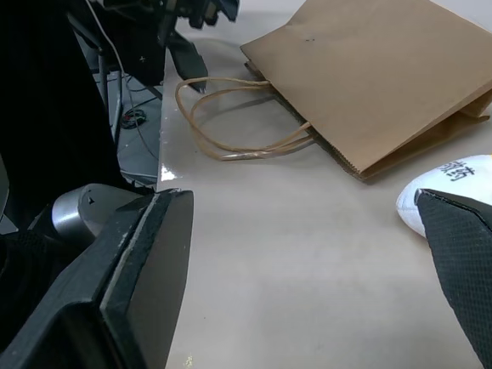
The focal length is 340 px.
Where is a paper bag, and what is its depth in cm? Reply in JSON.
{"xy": [387, 73], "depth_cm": 25.9}
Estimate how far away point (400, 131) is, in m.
0.23
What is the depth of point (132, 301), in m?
0.06
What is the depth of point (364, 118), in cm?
24.7
